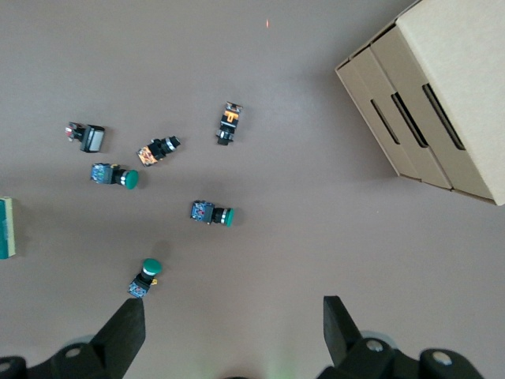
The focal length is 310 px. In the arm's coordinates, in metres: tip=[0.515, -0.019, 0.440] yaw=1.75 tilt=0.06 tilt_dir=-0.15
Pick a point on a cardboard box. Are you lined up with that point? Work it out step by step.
Cardboard box: pixel (424, 83)
Spot straight below the gripper: (250, 182)
Error right in the picture ≈ 0.199 m
Error up in the picture ≈ 0.146 m
Picture right, in the arm's axes = (cos(yaw), sin(yaw)) = (cos(1.75), sin(1.75)) = (-0.178, 0.984)
Picture up, in the arm's axes = (-sin(yaw), cos(yaw)) = (-0.984, -0.178)
Move = error right * picture right + error up * picture up = 0.199 * (-0.178, 0.984) + 0.146 * (-0.984, -0.178) = (-0.179, 0.170) m
Target = tip + move = (0.515, -0.019) + (-0.179, 0.170) = (0.336, 0.151) m
Distance to move = sqrt((-0.179)^2 + 0.170^2) = 0.247 m
Lined up (within 0.02 m)? 0.247 >= 0.02, so no
